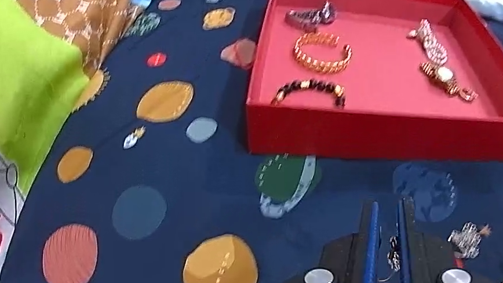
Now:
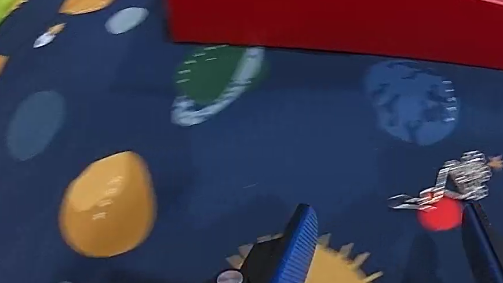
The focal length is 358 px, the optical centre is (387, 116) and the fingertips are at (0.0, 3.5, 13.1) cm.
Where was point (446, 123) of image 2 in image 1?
[449, 206]
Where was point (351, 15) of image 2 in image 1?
[379, 137]
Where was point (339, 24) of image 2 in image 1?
[371, 142]
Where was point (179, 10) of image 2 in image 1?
[254, 132]
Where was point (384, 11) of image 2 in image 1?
[402, 133]
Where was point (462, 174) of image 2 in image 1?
[462, 240]
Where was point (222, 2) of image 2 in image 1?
[288, 129]
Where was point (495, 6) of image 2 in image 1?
[479, 122]
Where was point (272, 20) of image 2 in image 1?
[321, 140]
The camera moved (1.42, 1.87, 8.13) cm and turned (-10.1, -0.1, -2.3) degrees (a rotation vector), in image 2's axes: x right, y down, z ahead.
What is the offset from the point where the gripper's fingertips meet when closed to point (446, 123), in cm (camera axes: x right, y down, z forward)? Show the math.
Same point in image 1: (449, 206)
Lens distortion: too large to triangulate
Depth by eye ≈ 18.5 cm
Right of the camera = (x - centre x) * depth / focal length = (446 - 387) * 18.5 / 358 = 3.0 cm
Down from the camera = (y - centre y) * depth / focal length = (123 - 116) * 18.5 / 358 = 0.4 cm
Offset = (right, down, depth) - fingertips = (3.0, 0.4, 18.5) - (0.0, 3.5, 13.1) = (3.0, -3.1, 5.4) cm
Between the fingers? no
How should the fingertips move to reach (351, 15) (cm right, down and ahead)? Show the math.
Same point in image 1: (379, 137)
Lens distortion: small
With the camera's turn undone = (379, 137) rotated by (10.1, 0.1, 2.3) degrees = (380, 73)
Shift in y = 73 - 15 = 58 px
Pixels from centre = 73 - 116 = -43 px
Depth = (focal length * move down - pixels from centre * move ahead) / shift = (358 * 1.87 - (-43) * 8.13) / 58 = (669.46 - (-349.59)) / 58 = 1019.05 / 58 = 17.6 cm
Right of the camera = (x - centre x) * depth / focal length = (351 - 387) * 17.6 / 358 = -1.8 cm
Down from the camera = (y - centre y) * depth / focal length = (15 - 116) * 17.6 / 358 = -5.0 cm
Offset = (right, down, depth) - fingertips = (-1.8, -5.0, 17.6) - (0.0, 3.5, 13.1) = (-1.8, -8.5, 4.5) cm
Between the fingers? no
